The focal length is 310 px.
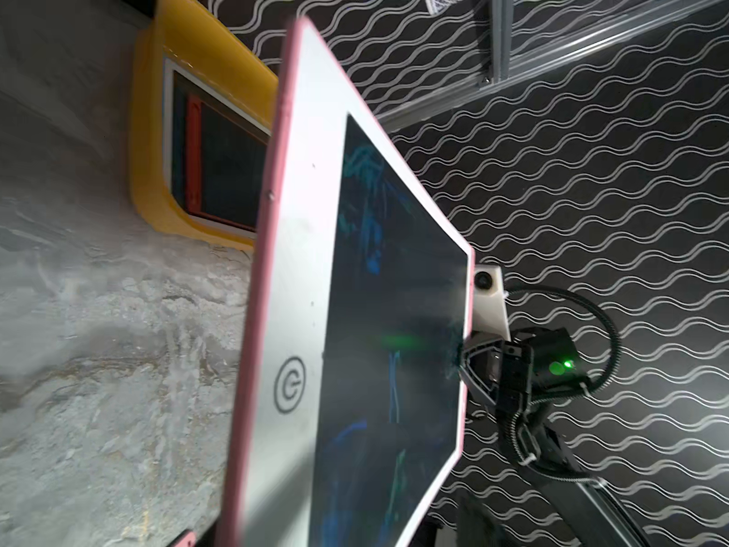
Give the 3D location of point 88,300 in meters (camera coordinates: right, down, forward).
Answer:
(-0.228, 0.020, 0.249)

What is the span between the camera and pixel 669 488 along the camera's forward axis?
582 millimetres

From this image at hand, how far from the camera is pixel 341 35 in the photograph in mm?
501

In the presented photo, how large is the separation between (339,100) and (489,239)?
660 millimetres

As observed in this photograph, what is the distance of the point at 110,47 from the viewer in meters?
0.267

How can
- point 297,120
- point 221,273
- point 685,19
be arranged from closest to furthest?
point 297,120
point 221,273
point 685,19

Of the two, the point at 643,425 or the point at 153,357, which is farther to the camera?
the point at 643,425

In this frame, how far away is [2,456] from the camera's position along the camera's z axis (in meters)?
0.206

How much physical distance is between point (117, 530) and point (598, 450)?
2.516 ft

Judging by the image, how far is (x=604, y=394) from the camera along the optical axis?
0.615 m

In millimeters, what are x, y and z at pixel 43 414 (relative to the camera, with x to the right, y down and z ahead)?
(-235, 96, 223)

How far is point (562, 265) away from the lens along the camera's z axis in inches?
25.10

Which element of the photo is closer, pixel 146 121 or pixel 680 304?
pixel 146 121

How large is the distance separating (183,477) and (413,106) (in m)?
0.750

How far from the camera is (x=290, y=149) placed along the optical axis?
0.074m

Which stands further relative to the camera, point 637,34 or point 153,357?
point 637,34

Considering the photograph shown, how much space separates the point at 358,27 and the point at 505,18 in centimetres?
25.1

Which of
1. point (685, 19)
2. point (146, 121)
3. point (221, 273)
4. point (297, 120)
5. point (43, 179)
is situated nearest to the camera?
point (297, 120)

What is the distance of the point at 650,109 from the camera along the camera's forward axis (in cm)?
57.1

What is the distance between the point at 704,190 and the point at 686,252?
10.7 cm

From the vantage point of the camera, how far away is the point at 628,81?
581mm

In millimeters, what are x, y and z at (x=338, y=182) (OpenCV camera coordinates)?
(-8, -28, 96)

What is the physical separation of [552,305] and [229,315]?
2.032ft
